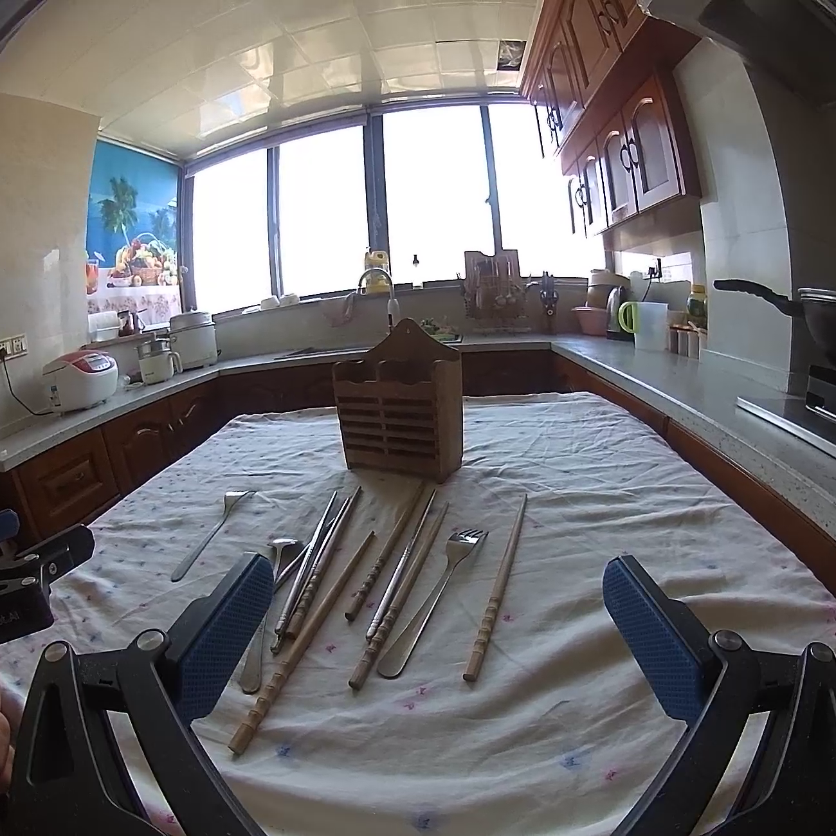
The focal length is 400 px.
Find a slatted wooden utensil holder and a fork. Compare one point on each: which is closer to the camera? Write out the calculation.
Slatted wooden utensil holder: pixel (400, 415), depth ≈ 44.8 cm
Fork: pixel (436, 595), depth ≈ 26.7 cm
Comparison: 26.7 < 44.8
Answer: fork
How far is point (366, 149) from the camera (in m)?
1.831
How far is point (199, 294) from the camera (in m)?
2.155
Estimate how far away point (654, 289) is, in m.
1.485
